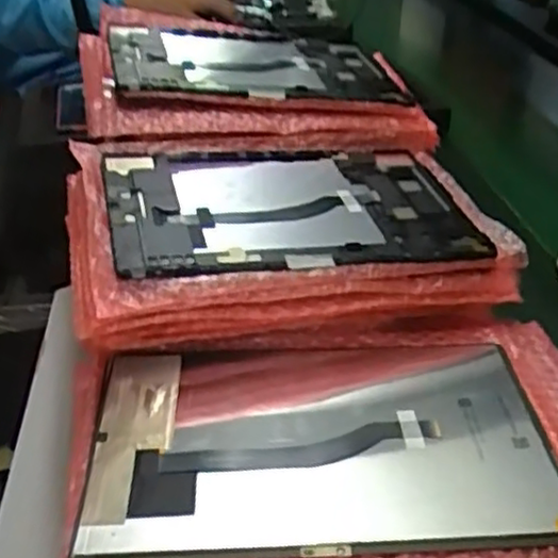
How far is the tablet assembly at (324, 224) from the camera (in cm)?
53.8
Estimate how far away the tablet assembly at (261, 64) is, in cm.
67.6
